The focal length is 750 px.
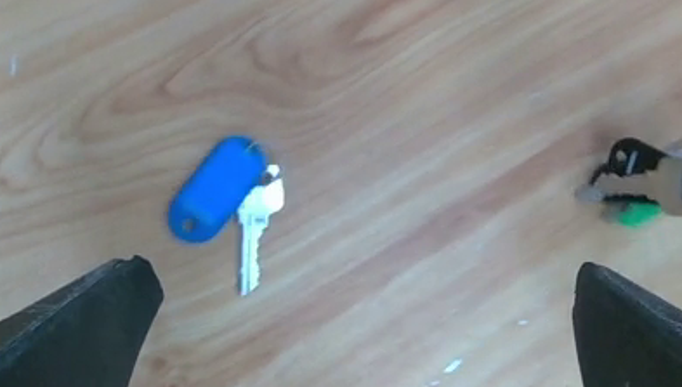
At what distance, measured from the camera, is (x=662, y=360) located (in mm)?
105

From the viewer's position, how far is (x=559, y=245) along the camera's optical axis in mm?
345

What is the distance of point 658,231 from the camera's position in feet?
1.174

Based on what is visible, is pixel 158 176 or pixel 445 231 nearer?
pixel 158 176

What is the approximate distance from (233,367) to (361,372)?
2.13 inches

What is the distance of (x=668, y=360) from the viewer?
0.338ft

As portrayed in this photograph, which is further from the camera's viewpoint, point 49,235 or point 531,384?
point 531,384

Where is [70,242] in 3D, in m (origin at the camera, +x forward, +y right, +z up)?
(0.295, -0.105, -0.019)

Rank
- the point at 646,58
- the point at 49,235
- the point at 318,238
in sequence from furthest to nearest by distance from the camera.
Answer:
the point at 646,58, the point at 318,238, the point at 49,235

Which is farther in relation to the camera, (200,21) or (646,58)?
(646,58)

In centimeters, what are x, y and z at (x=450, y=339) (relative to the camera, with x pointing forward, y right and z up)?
(32.9, 4.8, -6.4)

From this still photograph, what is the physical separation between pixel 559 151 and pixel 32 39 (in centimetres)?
23.3

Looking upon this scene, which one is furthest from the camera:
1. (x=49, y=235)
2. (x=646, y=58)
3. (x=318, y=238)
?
(x=646, y=58)

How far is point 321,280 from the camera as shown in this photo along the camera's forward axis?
0.318 metres

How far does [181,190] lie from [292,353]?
8.1 cm

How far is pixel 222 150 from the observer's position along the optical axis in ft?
1.000

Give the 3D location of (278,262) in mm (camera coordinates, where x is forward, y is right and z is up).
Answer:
(314, -26, -29)

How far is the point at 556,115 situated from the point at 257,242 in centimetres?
15.1

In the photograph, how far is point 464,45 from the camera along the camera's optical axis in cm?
34.0

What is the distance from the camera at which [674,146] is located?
357 mm

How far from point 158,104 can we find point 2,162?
63mm

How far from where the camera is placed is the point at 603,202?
352mm

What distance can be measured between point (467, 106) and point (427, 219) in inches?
2.15
